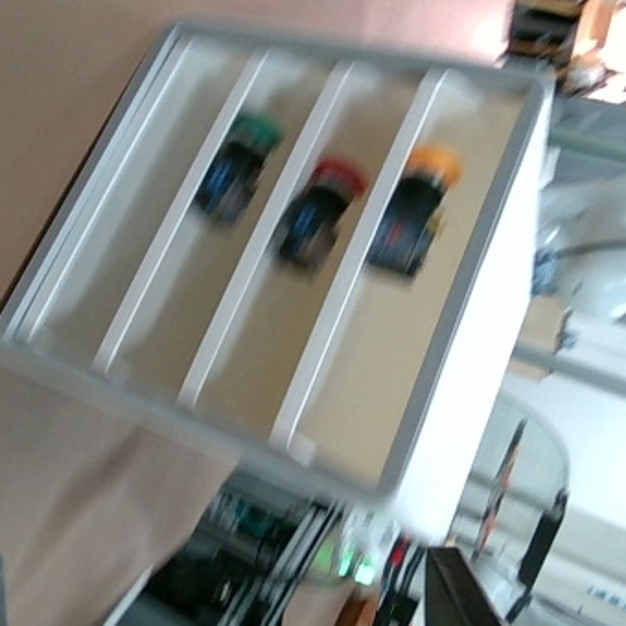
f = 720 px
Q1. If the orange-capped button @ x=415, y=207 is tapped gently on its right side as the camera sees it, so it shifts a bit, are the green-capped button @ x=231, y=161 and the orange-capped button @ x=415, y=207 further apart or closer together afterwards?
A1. closer together

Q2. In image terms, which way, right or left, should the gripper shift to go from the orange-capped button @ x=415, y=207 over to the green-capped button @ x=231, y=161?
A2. left

